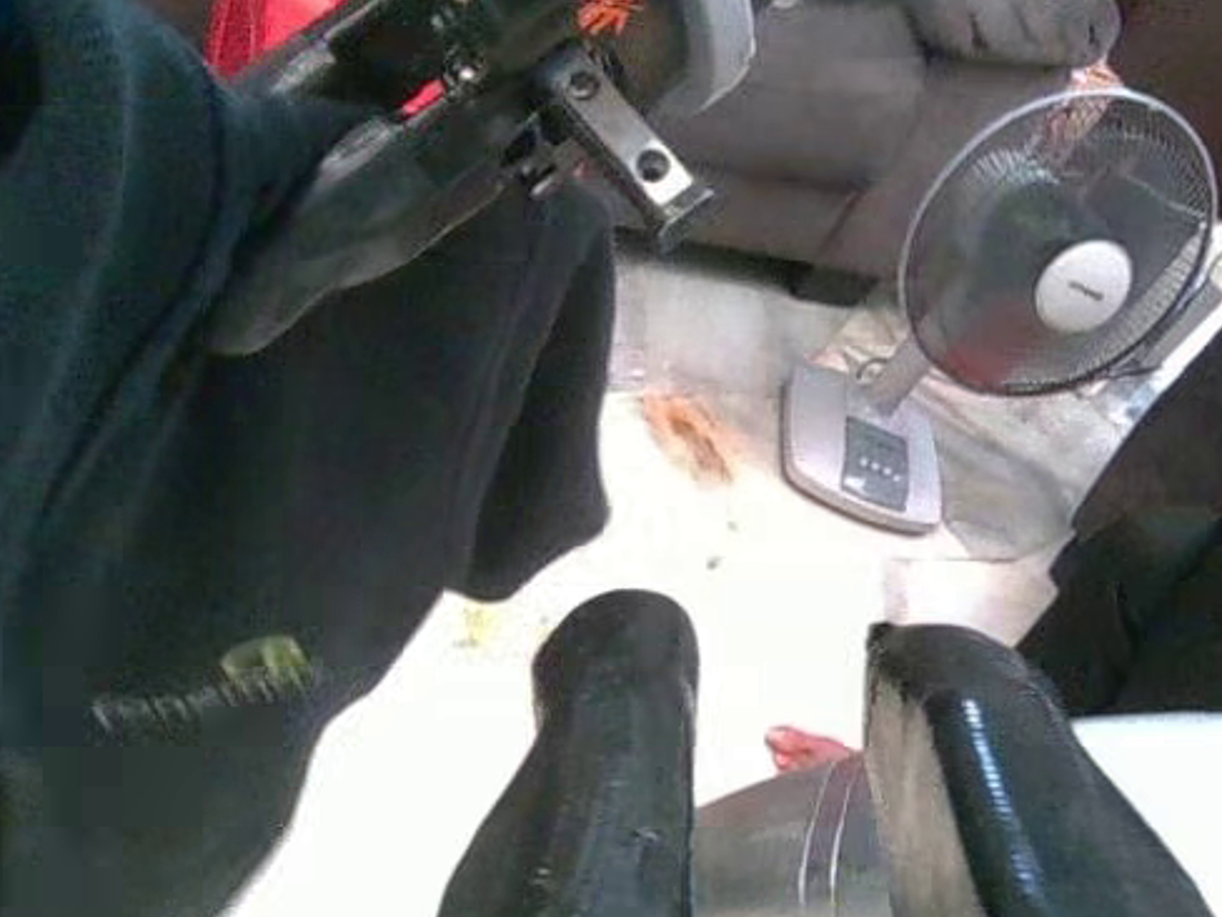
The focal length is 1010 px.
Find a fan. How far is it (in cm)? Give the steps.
Location: (1060, 244)
Edges: (824, 501), (1176, 114)
Apparent span = √((1176 - 824)² + (501 - 114)²) = 523 px
Actual span ≈ 55.7 cm
Distance = focal length × actual span / apparent span = 1010 × 55.7 / 523 = 107.6 cm
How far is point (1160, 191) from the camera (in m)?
0.991
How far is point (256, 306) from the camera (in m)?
0.182
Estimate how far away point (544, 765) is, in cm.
7.3
